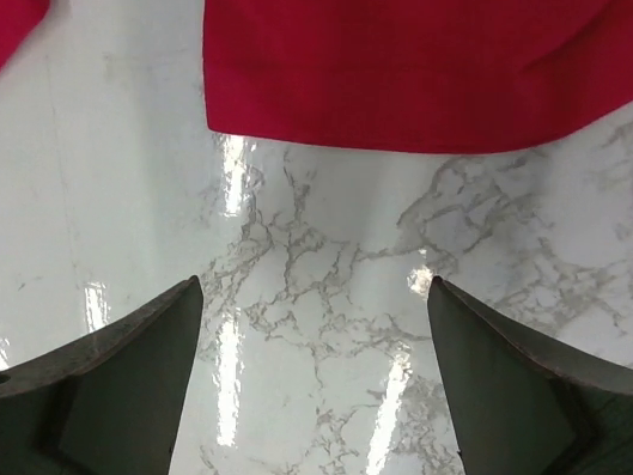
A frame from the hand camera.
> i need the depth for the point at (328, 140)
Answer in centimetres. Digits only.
14.7
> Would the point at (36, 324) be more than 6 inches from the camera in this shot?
yes
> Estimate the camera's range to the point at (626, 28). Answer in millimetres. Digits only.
119
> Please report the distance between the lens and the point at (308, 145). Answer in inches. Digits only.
5.9
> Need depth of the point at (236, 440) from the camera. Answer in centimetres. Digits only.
22.1
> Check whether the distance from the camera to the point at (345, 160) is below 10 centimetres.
no
